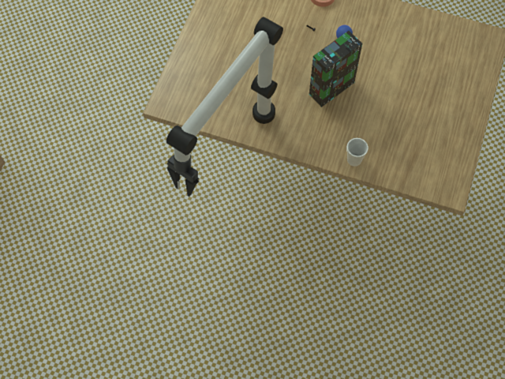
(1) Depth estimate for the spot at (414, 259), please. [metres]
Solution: 3.26
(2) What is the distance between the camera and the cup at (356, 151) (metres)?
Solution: 2.42
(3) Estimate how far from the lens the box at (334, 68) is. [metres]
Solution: 2.34
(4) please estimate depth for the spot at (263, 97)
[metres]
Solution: 2.36
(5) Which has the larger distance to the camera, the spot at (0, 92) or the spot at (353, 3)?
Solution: spot at (0, 92)
